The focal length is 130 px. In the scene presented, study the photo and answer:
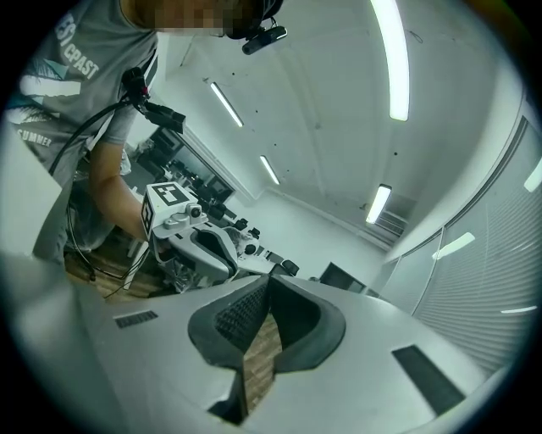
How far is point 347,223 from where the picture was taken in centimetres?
350.4

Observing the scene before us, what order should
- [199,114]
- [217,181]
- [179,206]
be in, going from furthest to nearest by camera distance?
[217,181] > [199,114] > [179,206]

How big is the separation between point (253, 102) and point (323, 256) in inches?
193.19

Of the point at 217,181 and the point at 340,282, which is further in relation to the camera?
the point at 217,181

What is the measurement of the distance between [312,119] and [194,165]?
4181mm

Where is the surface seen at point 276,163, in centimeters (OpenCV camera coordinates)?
(20.6, -197.3, 473.1)

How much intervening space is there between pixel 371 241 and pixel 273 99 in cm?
440.8

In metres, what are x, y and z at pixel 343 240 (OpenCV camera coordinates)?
(2.293, 0.827, 3.703)

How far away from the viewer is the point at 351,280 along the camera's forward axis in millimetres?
3181

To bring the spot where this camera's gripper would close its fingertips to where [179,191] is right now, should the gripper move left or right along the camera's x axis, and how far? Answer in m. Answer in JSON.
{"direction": "left", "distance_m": 0.169}

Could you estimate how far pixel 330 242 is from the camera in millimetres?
3857

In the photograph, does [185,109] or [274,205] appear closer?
[185,109]

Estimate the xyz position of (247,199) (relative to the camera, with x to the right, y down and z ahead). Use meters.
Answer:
(-1.109, -0.693, 5.954)

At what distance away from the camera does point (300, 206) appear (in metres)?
4.88

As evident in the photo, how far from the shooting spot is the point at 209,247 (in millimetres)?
215

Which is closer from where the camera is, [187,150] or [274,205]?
[187,150]

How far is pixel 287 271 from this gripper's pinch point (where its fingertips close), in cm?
247.6

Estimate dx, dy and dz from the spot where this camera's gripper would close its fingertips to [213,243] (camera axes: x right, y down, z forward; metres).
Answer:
(-0.095, -0.001, 0.107)

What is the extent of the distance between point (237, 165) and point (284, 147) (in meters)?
2.12

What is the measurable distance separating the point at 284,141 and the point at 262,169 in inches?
80.62

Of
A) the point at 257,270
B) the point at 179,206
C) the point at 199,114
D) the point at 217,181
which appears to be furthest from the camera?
the point at 217,181

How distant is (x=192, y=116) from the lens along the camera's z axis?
3.11 metres

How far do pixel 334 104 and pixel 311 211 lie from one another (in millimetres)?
3440

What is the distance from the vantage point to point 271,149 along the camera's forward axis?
13.717 ft

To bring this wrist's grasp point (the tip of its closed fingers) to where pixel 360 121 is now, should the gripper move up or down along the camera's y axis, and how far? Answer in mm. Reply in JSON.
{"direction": "up", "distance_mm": 1690}

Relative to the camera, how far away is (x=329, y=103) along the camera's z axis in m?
1.79

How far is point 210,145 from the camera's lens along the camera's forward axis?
12.908ft
